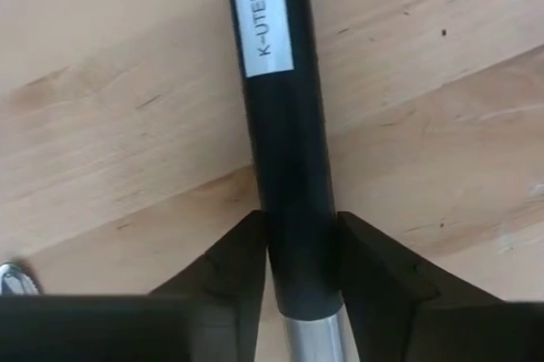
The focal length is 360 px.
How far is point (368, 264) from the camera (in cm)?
7.8
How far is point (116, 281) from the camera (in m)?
0.114
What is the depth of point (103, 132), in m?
0.104
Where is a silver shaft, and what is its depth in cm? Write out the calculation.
Location: (305, 339)
Endpoints: (290, 342), (342, 337)
Size in the image = √((342 - 290)² + (342 - 337)²) = 52 px
True size ≈ 1.6 cm
Depth = focal length · true size / size in the image = 360 · 1.6 / 52 = 11.1 cm
